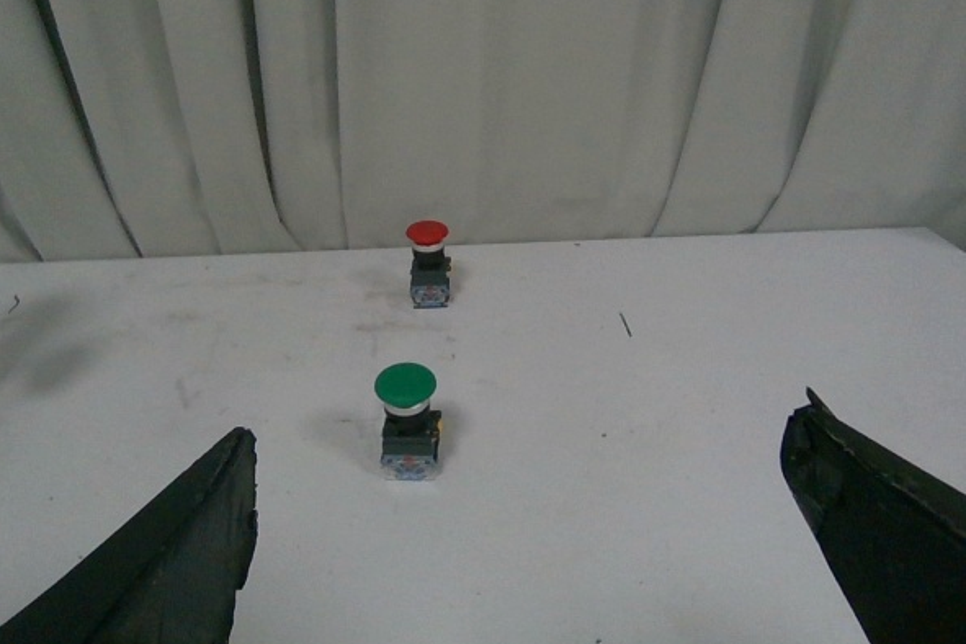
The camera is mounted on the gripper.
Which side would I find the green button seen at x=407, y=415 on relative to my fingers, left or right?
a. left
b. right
a
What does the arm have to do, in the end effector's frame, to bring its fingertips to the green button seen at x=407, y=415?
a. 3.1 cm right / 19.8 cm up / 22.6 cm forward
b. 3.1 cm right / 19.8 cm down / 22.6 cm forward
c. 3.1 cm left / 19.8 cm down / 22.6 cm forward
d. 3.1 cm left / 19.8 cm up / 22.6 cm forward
c
